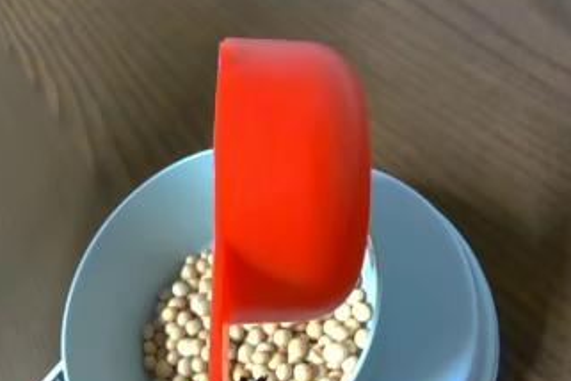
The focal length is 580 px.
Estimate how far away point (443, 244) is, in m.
0.212
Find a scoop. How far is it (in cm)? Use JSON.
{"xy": [290, 180], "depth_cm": 9.7}
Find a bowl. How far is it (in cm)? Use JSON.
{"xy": [105, 299], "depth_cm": 23.3}
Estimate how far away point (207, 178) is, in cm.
23.1
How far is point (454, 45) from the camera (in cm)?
29.6
